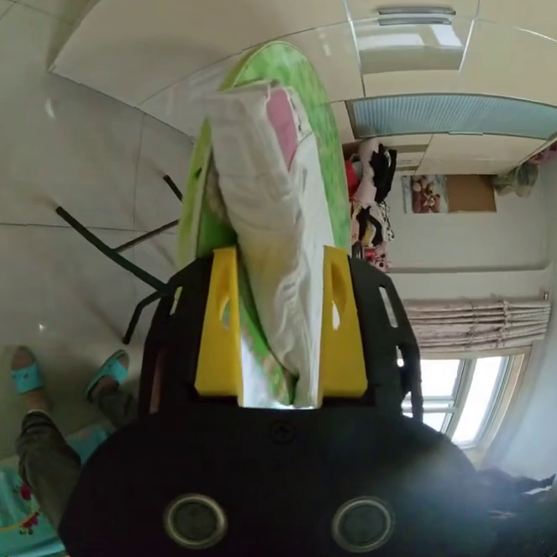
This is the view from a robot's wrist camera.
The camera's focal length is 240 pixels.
Prompt: Is point [111, 148] nearer to the camera than point [470, 281], or the other way round?
a: point [111, 148]
b: point [470, 281]
Response: a

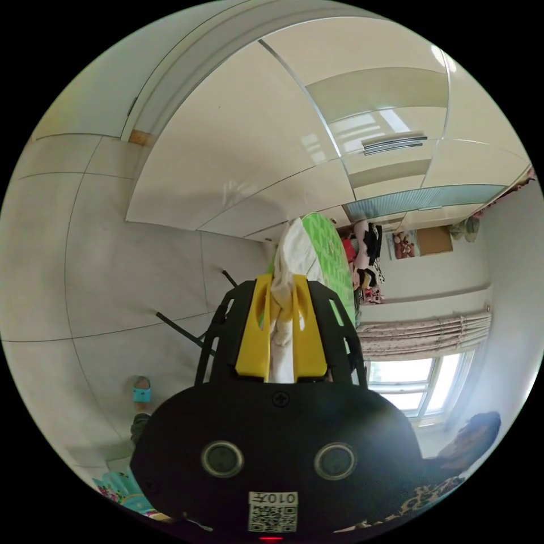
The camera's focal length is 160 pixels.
Prompt: Is point [319, 209] nearer to the camera than point [358, 153], or the other way round?
a: point [319, 209]
b: point [358, 153]
Response: b

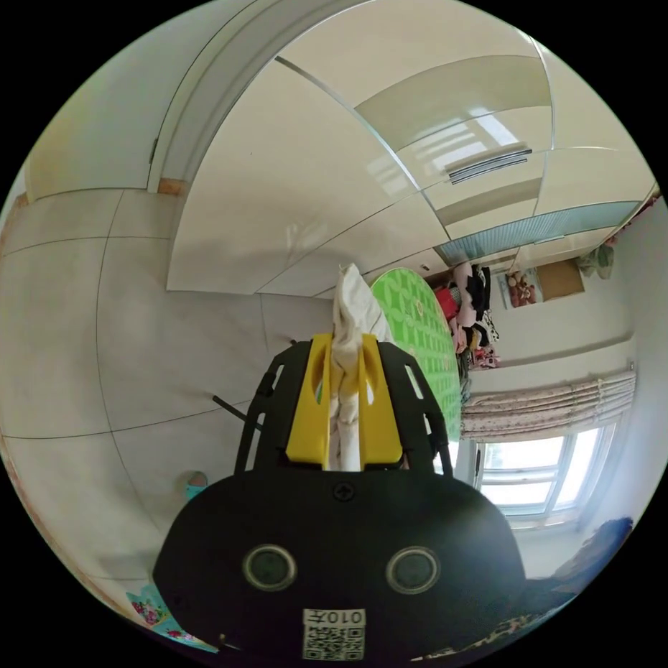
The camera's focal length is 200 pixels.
Prompt: Is point [333, 215] nearer to the camera than point [498, 456], or the other way round?
a: point [498, 456]
b: point [333, 215]
Response: b

